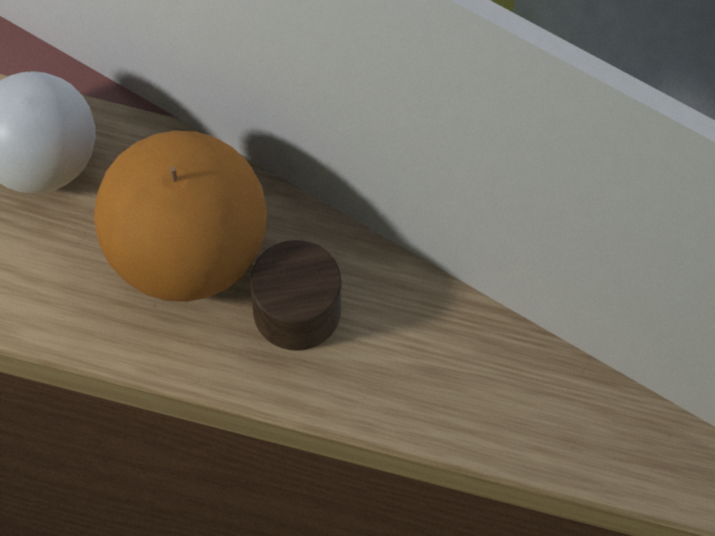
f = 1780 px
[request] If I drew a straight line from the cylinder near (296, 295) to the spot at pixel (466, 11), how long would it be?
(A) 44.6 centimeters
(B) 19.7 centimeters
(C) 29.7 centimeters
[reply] B
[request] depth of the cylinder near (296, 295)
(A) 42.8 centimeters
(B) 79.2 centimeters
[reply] B
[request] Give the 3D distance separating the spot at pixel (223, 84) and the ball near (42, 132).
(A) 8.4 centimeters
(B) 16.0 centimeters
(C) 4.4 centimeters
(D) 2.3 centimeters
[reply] A
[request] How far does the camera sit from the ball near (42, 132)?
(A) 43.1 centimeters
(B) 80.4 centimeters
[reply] B
